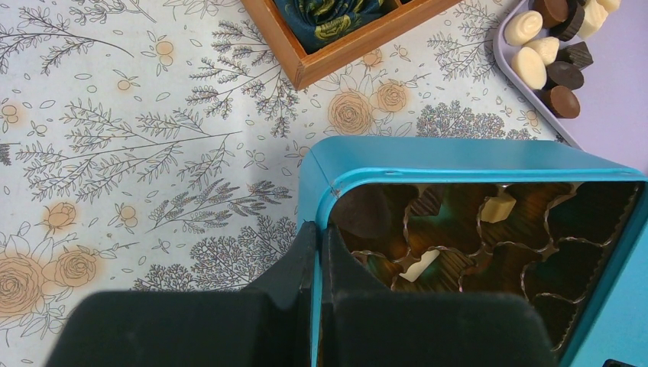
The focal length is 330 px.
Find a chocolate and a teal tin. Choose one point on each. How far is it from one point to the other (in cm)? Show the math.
Chocolate: at (558, 99), depth ≈ 29.3 cm
Teal tin: at (349, 162), depth ≈ 14.5 cm
Offset in the image plane ≈ 21.1 cm
Depth offset = 29.3 − 14.5 = 14.8 cm
Straight-line distance = √(offset in the image plane² + depth offset²) = √(21.1² + 14.8²) = 25.8 cm
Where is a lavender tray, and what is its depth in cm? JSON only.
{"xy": [608, 130], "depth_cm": 32.1}
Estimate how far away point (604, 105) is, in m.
0.323
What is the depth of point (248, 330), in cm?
3.1
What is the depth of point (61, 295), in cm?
23.1
